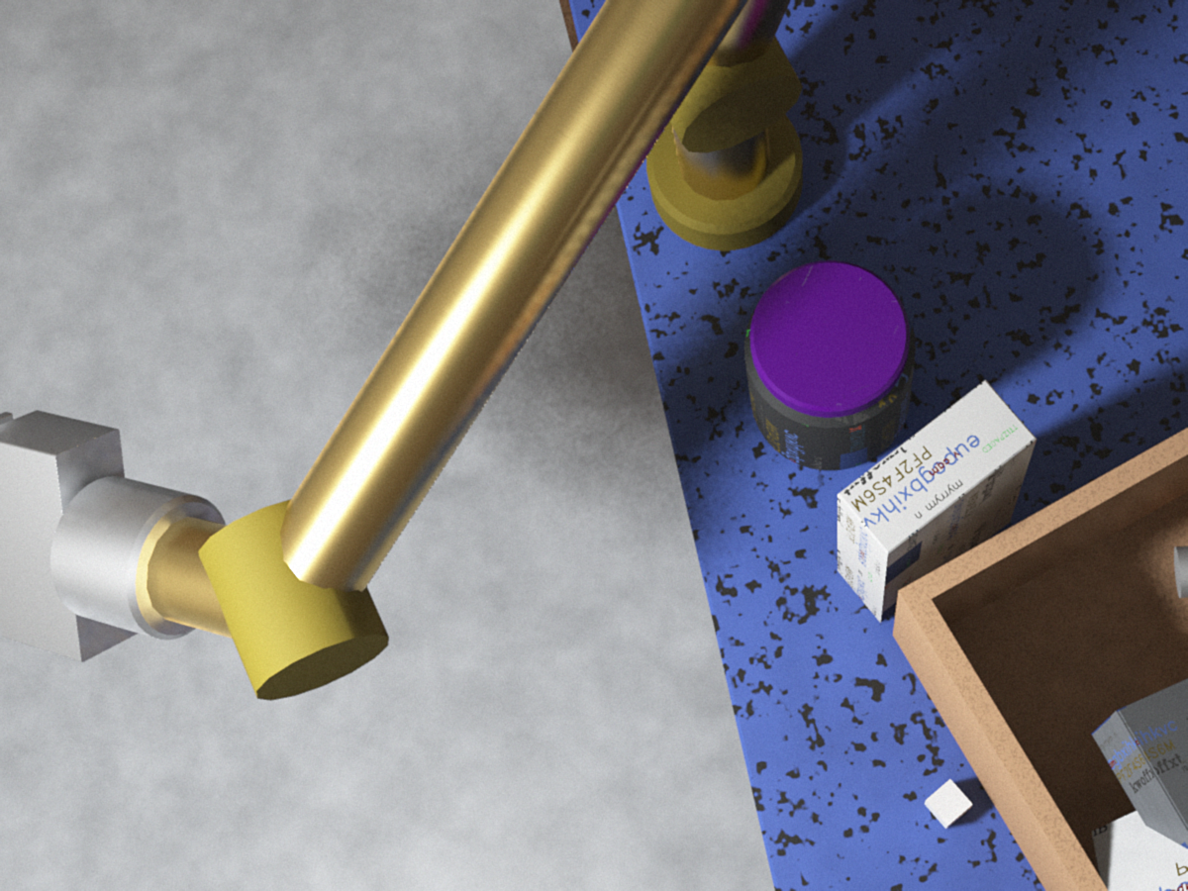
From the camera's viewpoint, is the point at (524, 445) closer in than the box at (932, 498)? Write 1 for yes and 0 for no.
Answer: 0
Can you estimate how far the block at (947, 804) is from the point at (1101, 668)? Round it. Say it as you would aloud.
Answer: eleven centimetres
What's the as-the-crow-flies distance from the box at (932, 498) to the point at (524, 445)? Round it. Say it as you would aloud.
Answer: one hundred one centimetres
